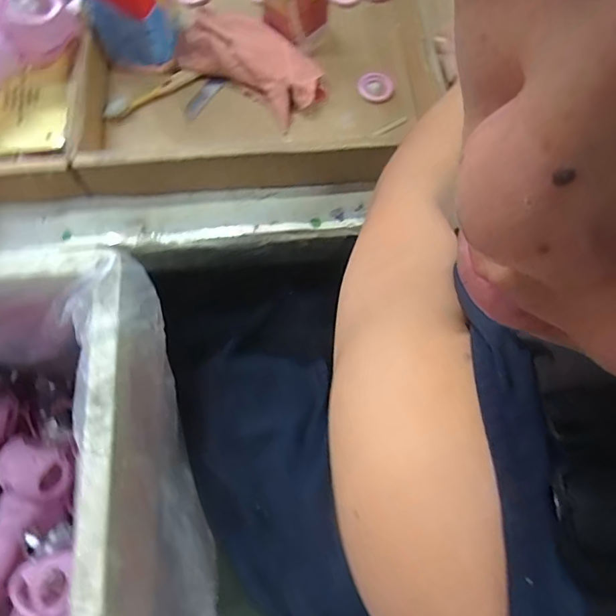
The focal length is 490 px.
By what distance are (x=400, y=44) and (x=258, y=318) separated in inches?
13.82

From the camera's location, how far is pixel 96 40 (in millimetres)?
504

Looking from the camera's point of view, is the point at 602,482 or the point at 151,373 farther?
the point at 151,373

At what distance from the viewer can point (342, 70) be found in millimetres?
536

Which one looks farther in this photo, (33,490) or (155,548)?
(33,490)

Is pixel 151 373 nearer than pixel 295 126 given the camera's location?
Yes

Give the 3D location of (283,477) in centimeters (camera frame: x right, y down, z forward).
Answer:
(-2.3, 15.9, 46.0)

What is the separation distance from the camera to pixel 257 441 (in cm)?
49.1

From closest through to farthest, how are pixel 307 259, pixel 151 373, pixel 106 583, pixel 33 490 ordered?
pixel 106 583 < pixel 151 373 < pixel 307 259 < pixel 33 490

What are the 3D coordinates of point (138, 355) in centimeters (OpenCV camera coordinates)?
(-15.1, 4.3, 43.5)

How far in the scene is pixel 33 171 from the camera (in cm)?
43.2

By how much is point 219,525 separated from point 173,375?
153 millimetres

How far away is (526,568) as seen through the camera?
4.36 inches

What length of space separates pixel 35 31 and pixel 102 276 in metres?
0.234

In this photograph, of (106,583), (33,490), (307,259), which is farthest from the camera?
(33,490)

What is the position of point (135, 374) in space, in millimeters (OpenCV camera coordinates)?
(-156, 60, 442)

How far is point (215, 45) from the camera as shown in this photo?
0.519 m

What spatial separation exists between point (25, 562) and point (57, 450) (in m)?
0.139

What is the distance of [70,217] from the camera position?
47.5 cm

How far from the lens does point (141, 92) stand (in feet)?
1.701

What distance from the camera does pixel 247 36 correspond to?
1.732ft

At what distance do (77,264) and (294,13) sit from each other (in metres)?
0.333

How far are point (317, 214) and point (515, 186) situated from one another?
423mm
